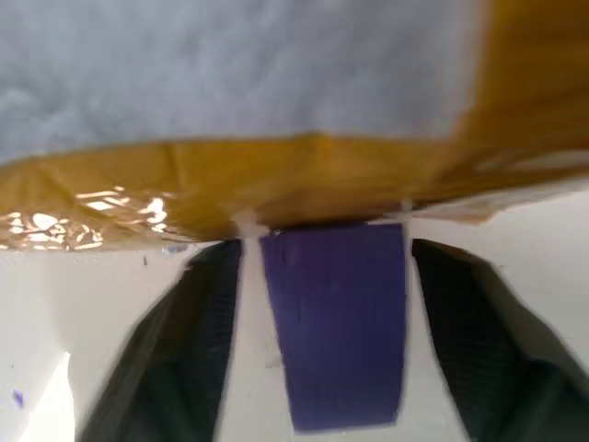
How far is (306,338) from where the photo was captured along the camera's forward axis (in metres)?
0.075

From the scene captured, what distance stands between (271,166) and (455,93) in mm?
27

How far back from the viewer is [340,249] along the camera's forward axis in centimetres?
7.3

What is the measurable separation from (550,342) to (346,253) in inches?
1.58

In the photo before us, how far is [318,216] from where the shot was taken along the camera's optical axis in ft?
0.249

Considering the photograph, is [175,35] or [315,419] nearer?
[175,35]

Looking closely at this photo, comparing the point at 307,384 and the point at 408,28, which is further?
the point at 307,384

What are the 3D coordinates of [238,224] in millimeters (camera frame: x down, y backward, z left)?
(0, -79, 12)

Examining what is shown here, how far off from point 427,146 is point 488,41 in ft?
0.048

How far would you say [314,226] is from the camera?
0.084m

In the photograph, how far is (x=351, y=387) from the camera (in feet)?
0.275

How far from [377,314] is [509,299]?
0.083 ft

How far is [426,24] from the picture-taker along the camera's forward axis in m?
0.046

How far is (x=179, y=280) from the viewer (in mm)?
85

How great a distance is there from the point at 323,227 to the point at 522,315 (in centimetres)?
4.3

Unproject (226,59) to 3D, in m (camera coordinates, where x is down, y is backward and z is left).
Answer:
(-0.021, -0.047, 0.009)

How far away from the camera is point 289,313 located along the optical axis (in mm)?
75

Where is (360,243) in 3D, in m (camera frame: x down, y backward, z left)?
(0.004, -0.074, -0.013)

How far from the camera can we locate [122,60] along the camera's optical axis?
47mm

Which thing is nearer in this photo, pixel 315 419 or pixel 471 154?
pixel 471 154

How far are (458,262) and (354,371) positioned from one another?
0.111ft
